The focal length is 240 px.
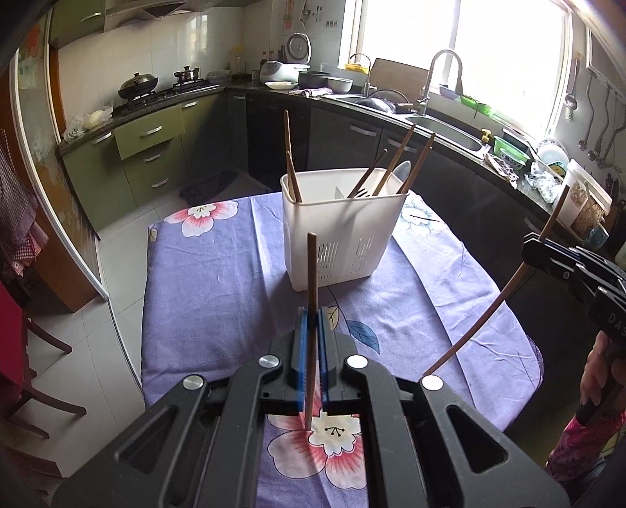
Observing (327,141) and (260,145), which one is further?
(260,145)

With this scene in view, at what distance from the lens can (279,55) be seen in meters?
1.41

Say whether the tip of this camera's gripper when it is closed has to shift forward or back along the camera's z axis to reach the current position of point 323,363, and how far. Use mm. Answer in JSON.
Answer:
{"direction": "back", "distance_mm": 50}

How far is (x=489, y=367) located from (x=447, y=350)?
0.287 ft

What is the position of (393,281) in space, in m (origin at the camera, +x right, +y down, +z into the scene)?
(0.132, 0.040, 0.366)

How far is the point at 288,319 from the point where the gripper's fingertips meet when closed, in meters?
0.19

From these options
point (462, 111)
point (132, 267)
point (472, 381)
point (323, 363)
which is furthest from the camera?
point (132, 267)

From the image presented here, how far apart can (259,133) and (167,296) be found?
1.40 m

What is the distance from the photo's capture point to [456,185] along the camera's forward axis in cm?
72.2

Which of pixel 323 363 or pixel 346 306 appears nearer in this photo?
pixel 323 363

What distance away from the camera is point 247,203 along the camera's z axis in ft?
1.57

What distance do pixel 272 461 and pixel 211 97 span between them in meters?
1.89

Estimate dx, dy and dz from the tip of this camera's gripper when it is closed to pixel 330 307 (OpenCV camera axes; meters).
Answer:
(0.027, 0.036, 0.197)

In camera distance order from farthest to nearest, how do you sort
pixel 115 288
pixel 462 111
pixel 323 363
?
pixel 115 288 > pixel 462 111 > pixel 323 363

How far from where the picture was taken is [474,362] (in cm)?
27.0

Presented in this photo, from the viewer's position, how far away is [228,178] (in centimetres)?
185.6

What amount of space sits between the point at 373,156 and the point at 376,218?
0.79m

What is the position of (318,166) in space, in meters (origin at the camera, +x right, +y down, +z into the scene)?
(0.041, -0.474, 1.208)

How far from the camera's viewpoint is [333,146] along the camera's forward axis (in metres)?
1.06

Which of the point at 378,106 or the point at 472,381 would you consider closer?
the point at 472,381

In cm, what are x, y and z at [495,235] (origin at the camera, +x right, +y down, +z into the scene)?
(67.5, -7.7, 68.6)

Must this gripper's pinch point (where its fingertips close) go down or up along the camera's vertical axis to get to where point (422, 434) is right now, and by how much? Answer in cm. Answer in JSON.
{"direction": "down", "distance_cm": 1.8}

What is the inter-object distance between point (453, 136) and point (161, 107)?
5.663 ft

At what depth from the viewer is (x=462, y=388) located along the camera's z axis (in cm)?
24.4

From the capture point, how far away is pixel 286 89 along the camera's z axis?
1142 millimetres

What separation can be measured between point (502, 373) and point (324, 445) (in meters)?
0.29

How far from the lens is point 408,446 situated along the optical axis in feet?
0.14
